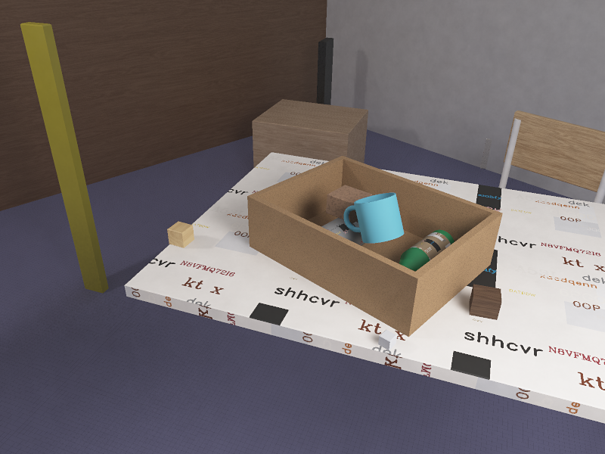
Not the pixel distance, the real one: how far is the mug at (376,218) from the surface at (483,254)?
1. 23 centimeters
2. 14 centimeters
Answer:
1. 23 centimeters
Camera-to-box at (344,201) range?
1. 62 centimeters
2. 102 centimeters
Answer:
2. 102 centimeters
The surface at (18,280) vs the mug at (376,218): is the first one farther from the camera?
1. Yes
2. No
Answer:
1. Yes
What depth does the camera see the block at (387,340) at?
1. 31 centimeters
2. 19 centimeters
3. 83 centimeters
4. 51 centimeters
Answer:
3. 83 centimeters
